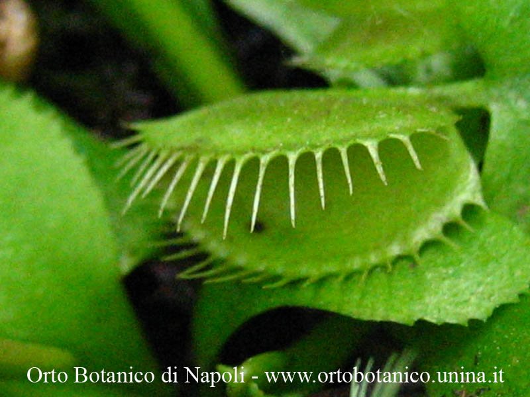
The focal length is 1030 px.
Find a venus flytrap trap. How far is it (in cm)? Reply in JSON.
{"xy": [309, 177], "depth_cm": 6.7}
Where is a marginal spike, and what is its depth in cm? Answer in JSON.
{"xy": [232, 192], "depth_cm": 6.1}
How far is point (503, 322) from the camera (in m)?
0.063
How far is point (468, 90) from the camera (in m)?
0.068
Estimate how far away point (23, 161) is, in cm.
7.1
